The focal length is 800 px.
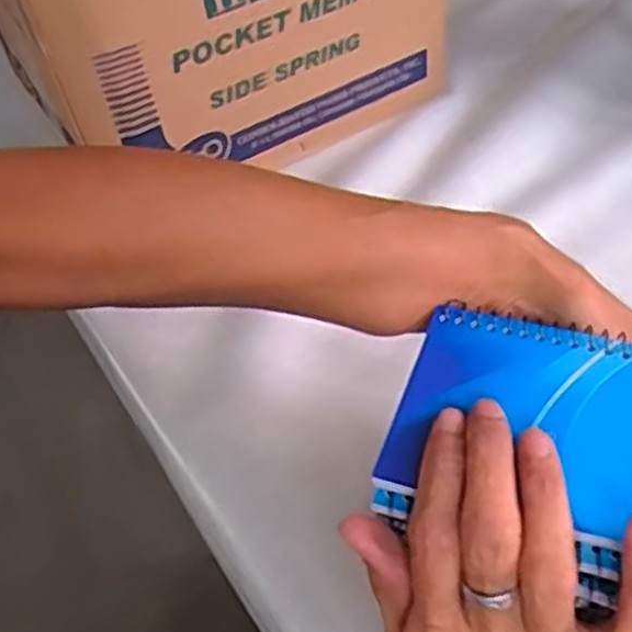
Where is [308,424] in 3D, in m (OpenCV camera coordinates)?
(-0.004, 0.063, 0.471)

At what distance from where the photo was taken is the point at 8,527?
139.1 centimetres

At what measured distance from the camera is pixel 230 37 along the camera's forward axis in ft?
1.77

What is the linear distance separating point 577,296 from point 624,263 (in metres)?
0.23

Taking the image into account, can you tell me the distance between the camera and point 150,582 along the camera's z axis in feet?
4.61

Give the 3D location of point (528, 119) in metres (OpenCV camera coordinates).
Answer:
(0.174, -0.161, 0.635)

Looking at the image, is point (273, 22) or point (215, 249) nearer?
point (215, 249)

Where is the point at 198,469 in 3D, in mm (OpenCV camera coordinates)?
(-65, 85, 458)

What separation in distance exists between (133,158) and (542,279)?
6.59 inches

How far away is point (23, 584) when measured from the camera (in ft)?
4.57

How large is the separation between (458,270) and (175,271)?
0.11 metres

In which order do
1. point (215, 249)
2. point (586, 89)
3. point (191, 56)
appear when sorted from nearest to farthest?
point (215, 249) → point (191, 56) → point (586, 89)

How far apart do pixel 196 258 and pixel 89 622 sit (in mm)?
1270

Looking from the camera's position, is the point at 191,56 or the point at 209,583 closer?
the point at 191,56

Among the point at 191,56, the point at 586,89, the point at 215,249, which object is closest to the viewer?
the point at 215,249

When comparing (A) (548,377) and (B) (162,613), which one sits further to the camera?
(B) (162,613)

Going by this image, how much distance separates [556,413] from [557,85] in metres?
0.46

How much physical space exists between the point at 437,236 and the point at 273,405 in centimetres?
19.9

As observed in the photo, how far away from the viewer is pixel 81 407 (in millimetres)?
1364

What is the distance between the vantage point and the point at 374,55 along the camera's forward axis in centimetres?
62.1

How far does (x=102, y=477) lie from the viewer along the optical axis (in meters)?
1.40

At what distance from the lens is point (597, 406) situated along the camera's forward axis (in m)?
0.28

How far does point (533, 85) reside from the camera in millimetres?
654
